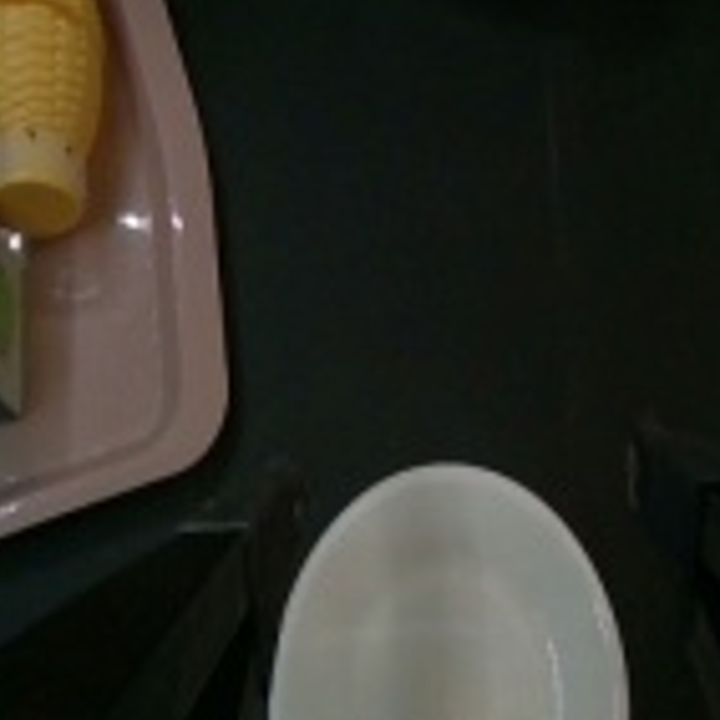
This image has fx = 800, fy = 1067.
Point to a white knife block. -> This image doesn't seem to have a white knife block in it.
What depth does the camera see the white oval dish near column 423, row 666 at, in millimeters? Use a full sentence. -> The distance between the camera and the white oval dish near column 423, row 666 comes out to 221 millimeters.
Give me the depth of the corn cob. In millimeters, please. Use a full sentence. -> The distance from the camera to the corn cob is 218 millimeters.
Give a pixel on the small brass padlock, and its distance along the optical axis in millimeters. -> This image doesn't seem to have a small brass padlock in it.
